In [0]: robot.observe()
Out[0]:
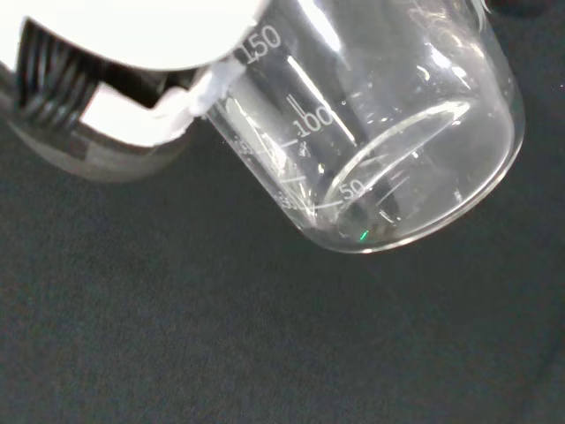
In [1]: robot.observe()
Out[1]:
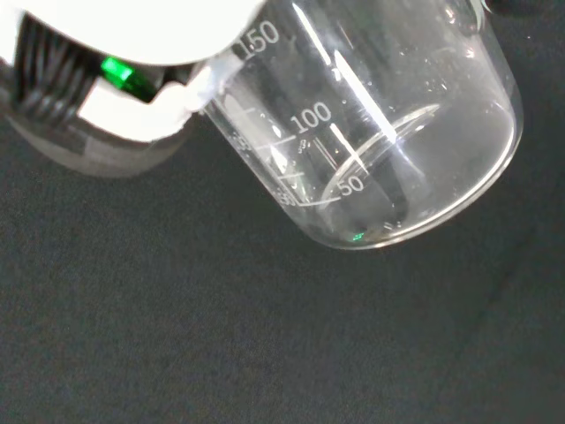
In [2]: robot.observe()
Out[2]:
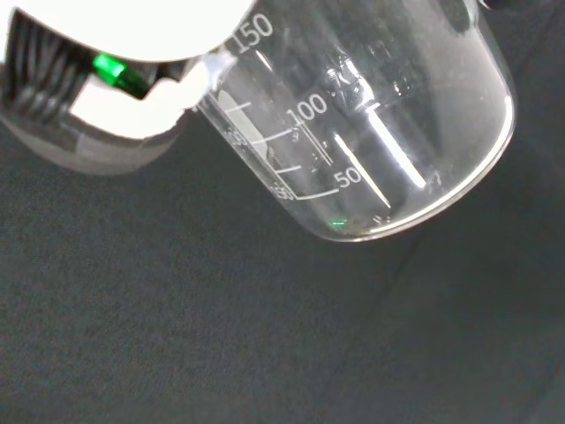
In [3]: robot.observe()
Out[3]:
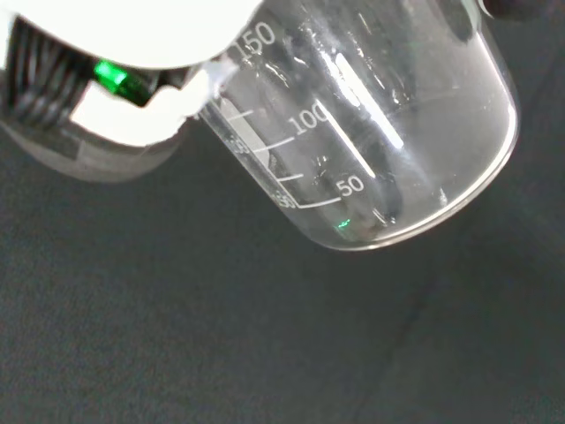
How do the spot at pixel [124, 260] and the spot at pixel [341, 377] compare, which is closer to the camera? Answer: The spot at pixel [124, 260].
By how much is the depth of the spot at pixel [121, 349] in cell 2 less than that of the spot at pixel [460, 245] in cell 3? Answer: 0.077 metres.
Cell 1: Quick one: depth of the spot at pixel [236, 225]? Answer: About 0.276 metres.
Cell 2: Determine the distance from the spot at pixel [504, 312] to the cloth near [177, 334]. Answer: About 0.263 metres.
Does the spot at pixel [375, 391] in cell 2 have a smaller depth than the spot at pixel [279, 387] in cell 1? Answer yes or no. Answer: No.
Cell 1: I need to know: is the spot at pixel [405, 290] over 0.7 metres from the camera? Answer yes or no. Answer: No.
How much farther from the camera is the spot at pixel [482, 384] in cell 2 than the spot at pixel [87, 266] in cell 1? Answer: 0.181 metres.
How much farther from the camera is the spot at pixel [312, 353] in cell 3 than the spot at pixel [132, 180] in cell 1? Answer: 0.073 metres.
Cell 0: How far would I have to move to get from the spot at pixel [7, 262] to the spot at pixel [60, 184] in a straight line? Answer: About 0.043 metres.
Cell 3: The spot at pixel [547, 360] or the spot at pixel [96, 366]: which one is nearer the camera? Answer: The spot at pixel [96, 366].
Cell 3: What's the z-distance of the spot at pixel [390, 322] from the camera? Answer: About 0.352 metres.
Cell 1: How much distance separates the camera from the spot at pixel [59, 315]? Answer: About 0.262 metres.
